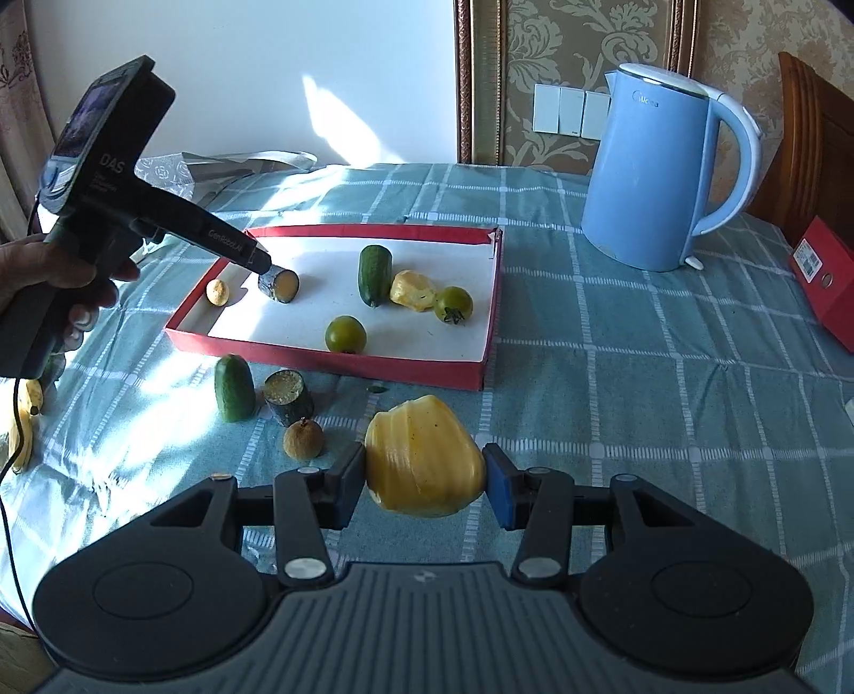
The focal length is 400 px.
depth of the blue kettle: 35.1 centimeters
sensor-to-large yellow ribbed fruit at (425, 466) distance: 12.8 centimeters
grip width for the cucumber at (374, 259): 3.4 centimeters
